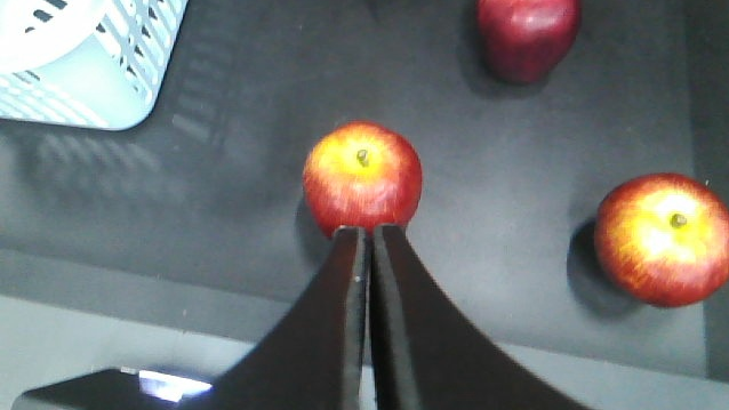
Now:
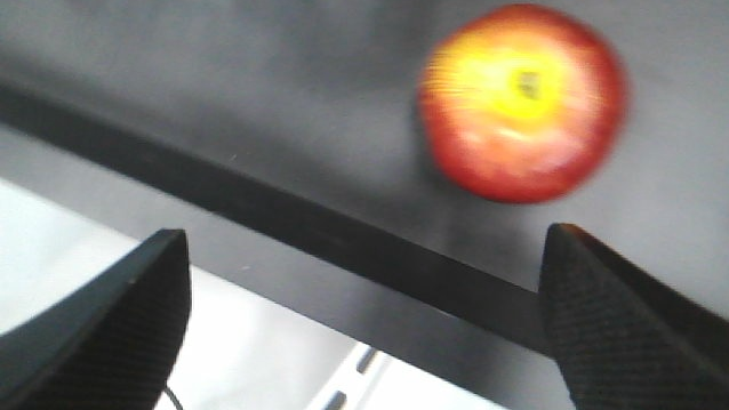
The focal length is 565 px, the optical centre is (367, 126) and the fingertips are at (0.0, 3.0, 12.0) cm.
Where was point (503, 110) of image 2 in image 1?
[349, 171]
